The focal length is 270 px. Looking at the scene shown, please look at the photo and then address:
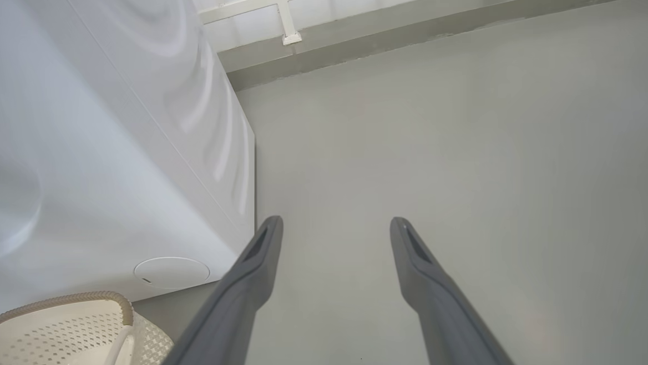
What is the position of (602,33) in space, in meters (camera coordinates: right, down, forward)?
(0.779, -0.416, 0.704)

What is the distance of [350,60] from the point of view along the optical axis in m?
0.90

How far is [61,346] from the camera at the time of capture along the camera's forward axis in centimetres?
42.4

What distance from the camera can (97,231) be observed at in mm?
327

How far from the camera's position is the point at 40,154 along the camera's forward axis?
24.4cm

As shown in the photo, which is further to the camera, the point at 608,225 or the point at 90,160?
the point at 608,225

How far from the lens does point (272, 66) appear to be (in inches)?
34.22

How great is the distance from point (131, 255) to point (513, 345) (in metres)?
0.51

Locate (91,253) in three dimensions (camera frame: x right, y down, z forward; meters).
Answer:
(-0.306, 0.093, 0.353)

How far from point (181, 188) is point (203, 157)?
3.43 inches

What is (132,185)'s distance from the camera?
288 mm

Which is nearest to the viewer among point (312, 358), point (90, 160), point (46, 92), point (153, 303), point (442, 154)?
point (46, 92)

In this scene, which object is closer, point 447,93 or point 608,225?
point 608,225

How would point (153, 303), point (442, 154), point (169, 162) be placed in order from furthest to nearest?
point (442, 154) > point (153, 303) > point (169, 162)

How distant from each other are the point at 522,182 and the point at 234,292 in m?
0.55

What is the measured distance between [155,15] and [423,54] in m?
0.74

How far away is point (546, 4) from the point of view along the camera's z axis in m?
0.84

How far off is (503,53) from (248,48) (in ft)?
2.68

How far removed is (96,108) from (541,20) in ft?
3.77

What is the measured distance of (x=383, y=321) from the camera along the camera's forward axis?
14.83 inches

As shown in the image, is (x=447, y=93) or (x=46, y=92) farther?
(x=447, y=93)

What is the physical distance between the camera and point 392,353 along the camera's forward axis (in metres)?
0.35

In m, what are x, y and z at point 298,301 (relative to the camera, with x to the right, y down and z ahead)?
(-0.041, 0.185, 0.422)
